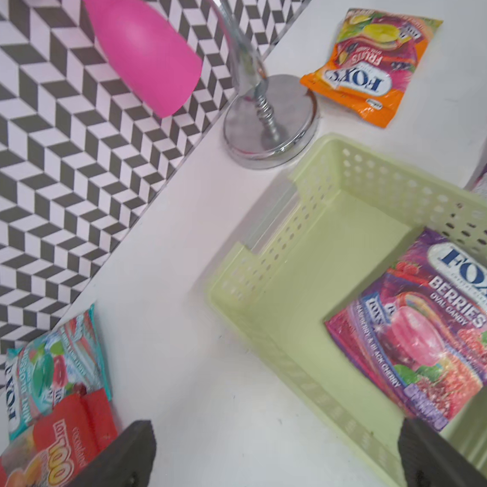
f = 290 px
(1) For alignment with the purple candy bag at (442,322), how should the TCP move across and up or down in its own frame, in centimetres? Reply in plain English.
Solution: In the gripper frame, pointing the fingers straight at the purple candy bag at (442,322) calls for a shift of 16.5 centimetres to the right and 7.7 centimetres down.
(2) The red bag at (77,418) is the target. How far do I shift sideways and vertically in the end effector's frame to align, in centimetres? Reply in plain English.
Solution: The sideways and vertical offset from the gripper's axis to the red bag at (77,418) is 21.5 centimetres to the left and 22.2 centimetres down.
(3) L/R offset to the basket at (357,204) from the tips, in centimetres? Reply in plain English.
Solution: I need to move sideways to line up with the basket at (357,204), and the move is 12.1 centimetres to the right.
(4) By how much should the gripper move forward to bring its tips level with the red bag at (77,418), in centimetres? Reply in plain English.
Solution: The remaining forward travel before the fingers are even with the red bag at (77,418) is 16.0 centimetres.
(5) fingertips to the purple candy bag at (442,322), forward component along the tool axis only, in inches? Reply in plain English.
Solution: The approach depth from the fingertips to the purple candy bag at (442,322) is about 5.7 inches.
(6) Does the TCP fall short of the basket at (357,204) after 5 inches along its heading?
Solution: Yes.
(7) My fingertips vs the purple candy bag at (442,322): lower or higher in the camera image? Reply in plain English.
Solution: In the camera image, the fingertips appear lower than the purple candy bag at (442,322).
